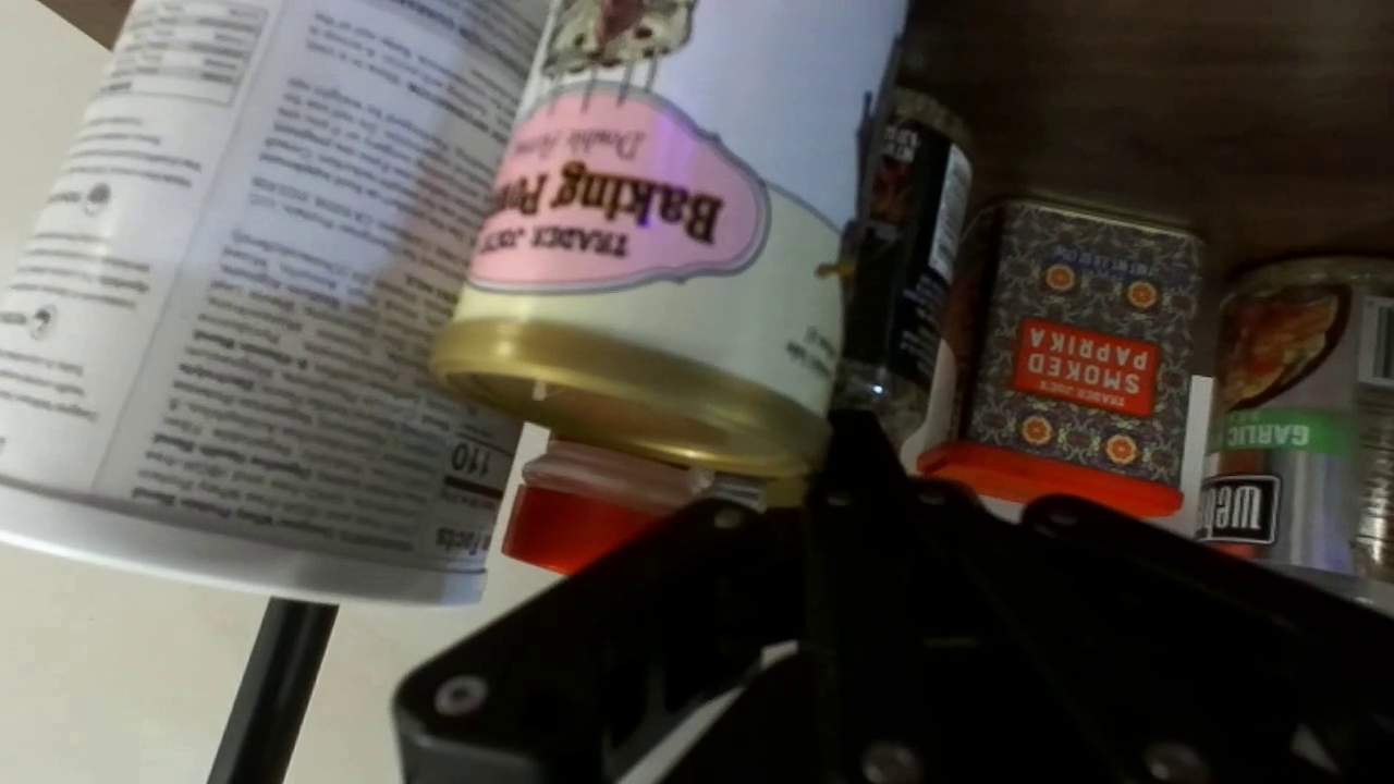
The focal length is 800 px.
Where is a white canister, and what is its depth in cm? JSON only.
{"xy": [646, 330], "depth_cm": 11.0}
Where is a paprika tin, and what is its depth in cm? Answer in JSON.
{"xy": [1081, 377], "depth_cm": 21.8}
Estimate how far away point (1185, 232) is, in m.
0.228
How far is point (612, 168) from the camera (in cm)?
11.6
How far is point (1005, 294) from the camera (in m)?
0.225
